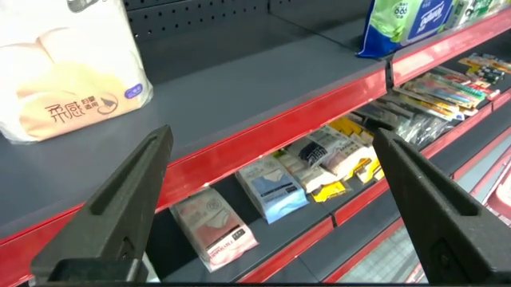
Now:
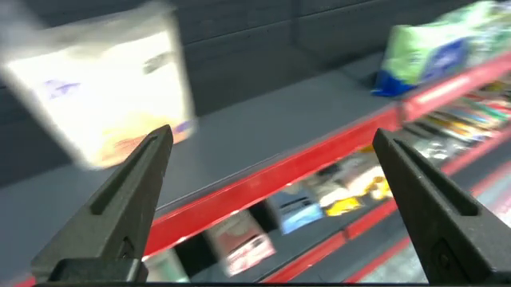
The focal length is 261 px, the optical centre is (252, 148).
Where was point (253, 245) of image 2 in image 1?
[235, 237]
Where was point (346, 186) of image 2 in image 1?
[332, 171]
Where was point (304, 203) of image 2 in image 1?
[288, 190]
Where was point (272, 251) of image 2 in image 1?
[255, 243]
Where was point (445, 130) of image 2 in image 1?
[427, 110]
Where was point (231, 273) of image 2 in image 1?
[212, 268]
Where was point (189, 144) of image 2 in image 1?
[144, 114]
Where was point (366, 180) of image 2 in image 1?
[352, 162]
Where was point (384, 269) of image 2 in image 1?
[373, 257]
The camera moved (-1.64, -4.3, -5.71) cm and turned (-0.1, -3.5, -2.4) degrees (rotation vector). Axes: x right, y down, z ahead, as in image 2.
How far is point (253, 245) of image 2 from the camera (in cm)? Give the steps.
In image 1: (235, 237)
Lens distortion: small
With the camera's turn undone = (235, 237) rotated by (0.1, 3.5, 2.4) degrees = (247, 236)
Disparity in y = 236 − 245 = -9 px, too small to triangulate
Depth ≈ 65.9 cm
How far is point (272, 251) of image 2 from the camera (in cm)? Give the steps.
In image 1: (255, 243)
Lens distortion: small
With the camera's turn undone = (255, 243) rotated by (0.1, 3.5, 2.4) degrees = (267, 243)
Disparity in y = 243 − 251 = -8 px, too small to triangulate
Depth ≈ 66.9 cm
